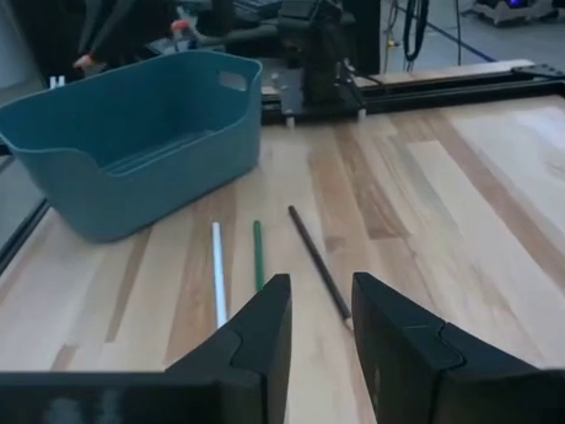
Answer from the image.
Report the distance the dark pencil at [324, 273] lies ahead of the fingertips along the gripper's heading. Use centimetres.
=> 21.5 cm
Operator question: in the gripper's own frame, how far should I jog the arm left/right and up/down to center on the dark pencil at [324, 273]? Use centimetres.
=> right 2.5 cm / down 11.2 cm
